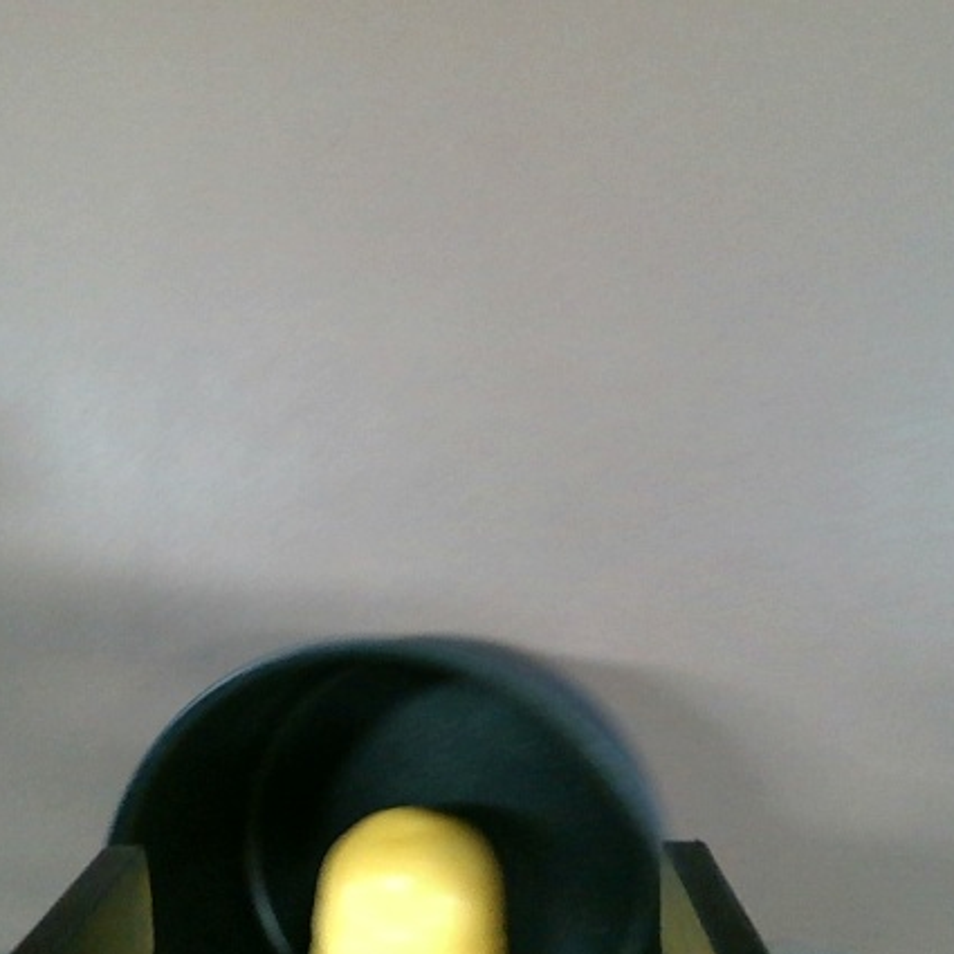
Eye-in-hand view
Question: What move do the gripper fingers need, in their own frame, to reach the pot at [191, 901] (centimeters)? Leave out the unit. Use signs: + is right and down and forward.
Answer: (-7.8, +7.4, +11.6)

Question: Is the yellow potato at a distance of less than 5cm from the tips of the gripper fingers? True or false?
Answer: False.

